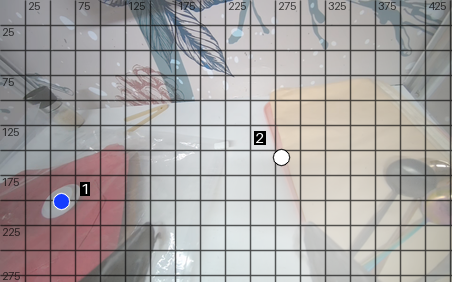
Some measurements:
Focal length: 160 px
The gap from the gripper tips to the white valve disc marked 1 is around 32.0 cm.
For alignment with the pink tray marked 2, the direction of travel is right.
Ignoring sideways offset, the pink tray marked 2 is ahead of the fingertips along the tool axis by 20.0 cm.
